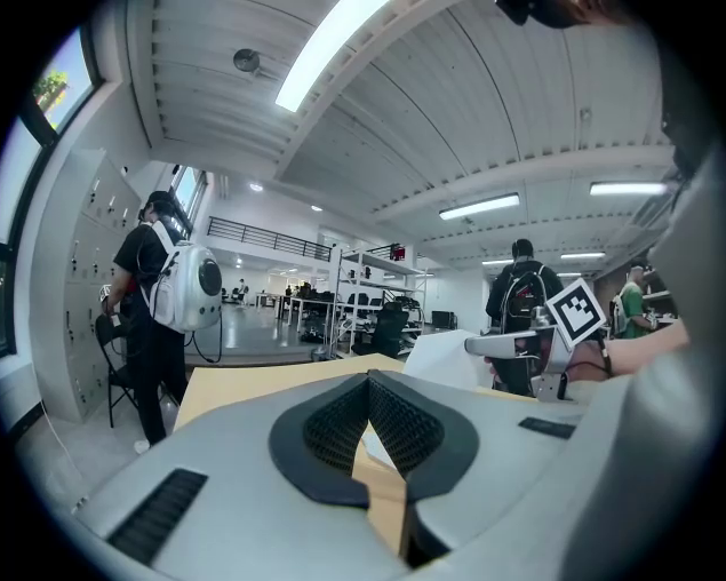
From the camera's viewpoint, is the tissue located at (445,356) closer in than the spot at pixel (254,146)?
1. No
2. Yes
2. Yes
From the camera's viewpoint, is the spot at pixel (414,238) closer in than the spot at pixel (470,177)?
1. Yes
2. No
2. No
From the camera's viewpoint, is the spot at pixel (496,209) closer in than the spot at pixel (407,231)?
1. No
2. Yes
2. Yes
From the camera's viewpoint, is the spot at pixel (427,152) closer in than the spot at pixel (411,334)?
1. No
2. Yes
2. Yes
